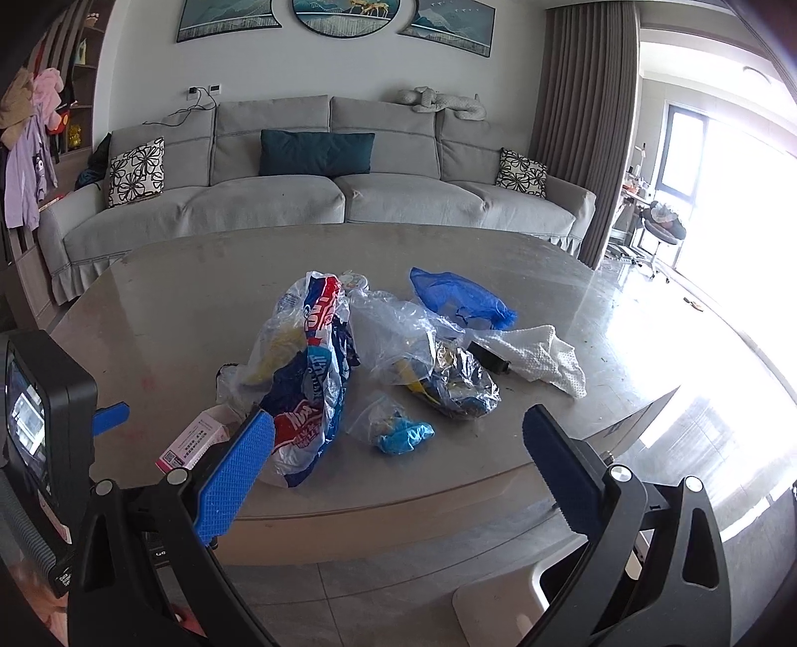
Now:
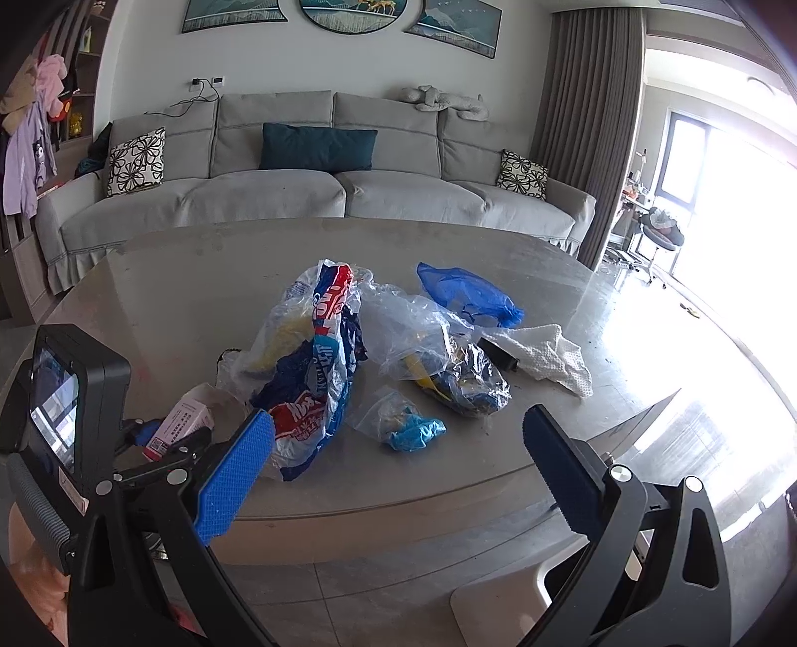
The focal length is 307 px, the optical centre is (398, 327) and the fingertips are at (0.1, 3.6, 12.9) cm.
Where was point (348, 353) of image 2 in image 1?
[341, 360]
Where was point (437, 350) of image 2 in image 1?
[422, 356]
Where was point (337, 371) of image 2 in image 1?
[332, 379]
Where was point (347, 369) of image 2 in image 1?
[341, 376]
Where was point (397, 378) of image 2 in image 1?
[388, 383]
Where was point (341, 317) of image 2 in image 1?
[332, 327]
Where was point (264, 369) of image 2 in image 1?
[261, 381]
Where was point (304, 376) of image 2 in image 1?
[300, 385]
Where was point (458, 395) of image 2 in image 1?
[446, 399]
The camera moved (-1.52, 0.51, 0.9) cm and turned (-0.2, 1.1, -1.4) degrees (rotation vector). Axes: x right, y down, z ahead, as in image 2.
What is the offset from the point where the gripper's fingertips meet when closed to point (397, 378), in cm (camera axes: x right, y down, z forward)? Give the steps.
Match in image 1: (388, 383)
Lens distortion: small
Without the rotation = (388, 383) rotated by (0.2, -1.1, 1.4) degrees = (381, 382)
Parallax in x = 381 - 397 = -16 px
Pixels from centre = 381 - 398 = -17 px
Depth = (focal length × move right - pixels from centre × move ahead) / parallax = (307 × (-1.52) - (-17) × 0.9) / (-16) = (-466.64 - (-15.3)) / (-16) = -451.34 / (-16) = 28.2 cm
Right of the camera = (x - centre x) × depth / focal length = (397 - 398) × 28.2 / 307 = -0.1 cm
Down from the camera = (y - centre y) × depth / focal length = (378 - 327) × 28.2 / 307 = 4.7 cm
From the fingertips = (right, down, depth) - fingertips = (-0.1, 4.7, 28.2) - (0.1, 3.6, 12.9) = (-0.2, 1.1, 15.3) cm
Between the fingers? no
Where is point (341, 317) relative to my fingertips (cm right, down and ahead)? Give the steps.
Match in image 1: (332, 327)
Lens distortion: too large to triangulate
Depth by eye ≈ 23.1 cm
Right of the camera = (x - centre x) × depth / focal length = (341 - 398) × 23.1 / 307 = -4.3 cm
Down from the camera = (y - centre y) × depth / focal length = (317 - 327) × 23.1 / 307 = -0.8 cm
From the fingertips = (right, down, depth) - fingertips = (-4.3, -0.8, 23.1) - (0.1, 3.6, 12.9) = (-4.4, -4.4, 10.2) cm
Between the fingers? no
